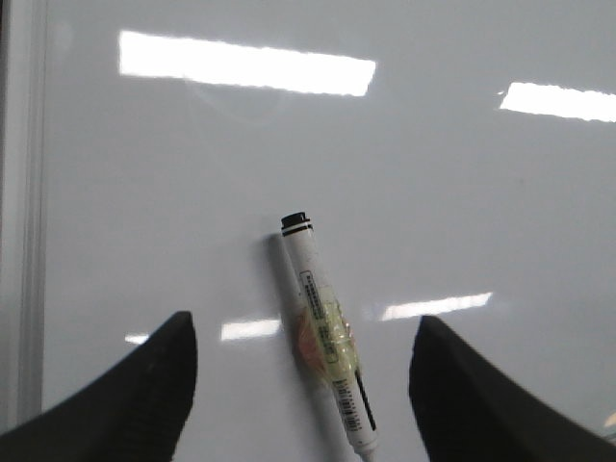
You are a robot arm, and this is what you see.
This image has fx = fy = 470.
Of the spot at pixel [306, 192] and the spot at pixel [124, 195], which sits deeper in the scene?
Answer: spot at pixel [306, 192]
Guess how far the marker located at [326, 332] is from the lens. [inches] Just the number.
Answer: 9.5
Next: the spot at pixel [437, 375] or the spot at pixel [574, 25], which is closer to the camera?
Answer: spot at pixel [437, 375]
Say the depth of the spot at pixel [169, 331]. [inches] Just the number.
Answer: 3.9
